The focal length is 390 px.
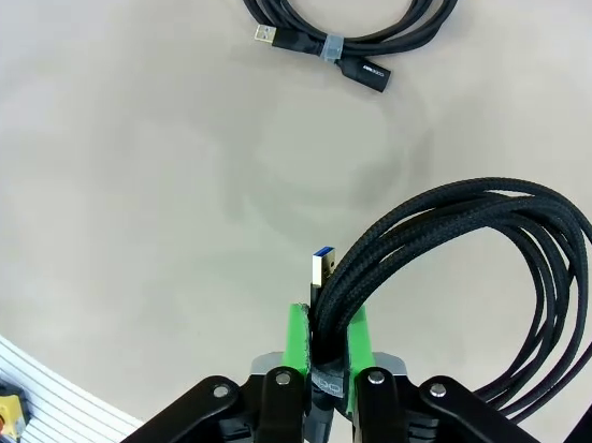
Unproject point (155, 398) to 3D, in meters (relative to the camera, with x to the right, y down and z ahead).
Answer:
(-0.128, 0.157, 0.306)

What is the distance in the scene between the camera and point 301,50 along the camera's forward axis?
9.36 inches

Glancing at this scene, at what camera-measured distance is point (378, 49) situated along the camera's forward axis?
240mm

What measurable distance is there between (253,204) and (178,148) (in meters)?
0.068

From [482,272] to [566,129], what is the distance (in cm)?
13.7

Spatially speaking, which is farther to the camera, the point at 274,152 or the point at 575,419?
the point at 575,419

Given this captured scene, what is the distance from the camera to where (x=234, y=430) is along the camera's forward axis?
95mm

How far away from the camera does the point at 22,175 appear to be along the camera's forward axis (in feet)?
0.912

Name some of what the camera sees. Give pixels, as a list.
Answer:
- coiled black braided cable (484, 272)

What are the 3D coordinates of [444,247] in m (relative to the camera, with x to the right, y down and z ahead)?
(0.109, 0.018, 0.270)

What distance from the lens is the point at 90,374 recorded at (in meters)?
0.307

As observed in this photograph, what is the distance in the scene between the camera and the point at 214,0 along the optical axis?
24.8 cm

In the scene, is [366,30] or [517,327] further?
[517,327]

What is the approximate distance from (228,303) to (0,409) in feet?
1.693

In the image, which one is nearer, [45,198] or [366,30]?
[366,30]

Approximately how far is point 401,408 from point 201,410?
0.052 meters

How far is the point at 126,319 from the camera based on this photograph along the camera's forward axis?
0.294m

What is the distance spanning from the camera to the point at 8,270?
295 millimetres
